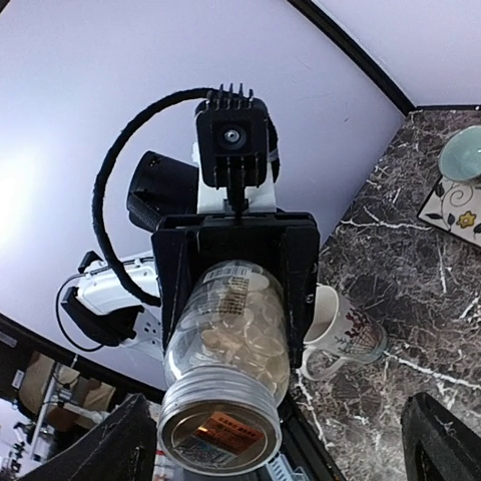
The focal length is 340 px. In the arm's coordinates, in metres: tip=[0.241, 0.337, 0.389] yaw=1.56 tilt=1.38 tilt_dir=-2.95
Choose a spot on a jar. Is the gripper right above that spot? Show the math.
Jar: pixel (225, 356)
Going straight down, the gripper lands at: (279, 415)
Offset right in the picture ≈ -0.012 m
Offset up in the picture ≈ 0.021 m
Picture right, in the arm's axes = (cos(yaw), sin(yaw)) = (cos(1.56), sin(1.56)) = (0.011, 1.000)
Picture up, in the arm's axes = (-sin(yaw), cos(yaw)) = (-1.000, 0.011)
Move = offset right × picture right + offset up × picture up = -0.012 × (0.011, 1.000) + 0.021 × (-1.000, 0.011) = (-0.021, -0.012) m
Goal = tip + move = (0.241, 0.337) + (-0.021, -0.012) = (0.220, 0.325) m
Length of the move = √((-0.021)² + (-0.012)²) = 0.024 m
Lined up (within 0.02 m)? 0.024 ≥ 0.02, so no
